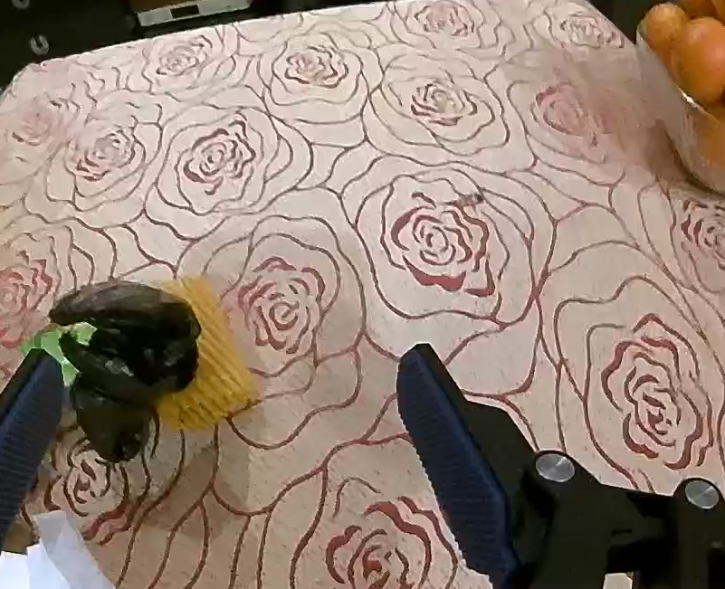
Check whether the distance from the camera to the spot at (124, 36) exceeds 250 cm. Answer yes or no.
no

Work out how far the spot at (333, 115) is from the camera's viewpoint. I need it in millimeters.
394 mm

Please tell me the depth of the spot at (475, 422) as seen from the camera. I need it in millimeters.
96 mm

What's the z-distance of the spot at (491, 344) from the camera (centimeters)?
26.2 cm

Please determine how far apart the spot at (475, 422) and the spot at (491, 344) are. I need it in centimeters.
17.1 cm

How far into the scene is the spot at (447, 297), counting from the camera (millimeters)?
281 mm

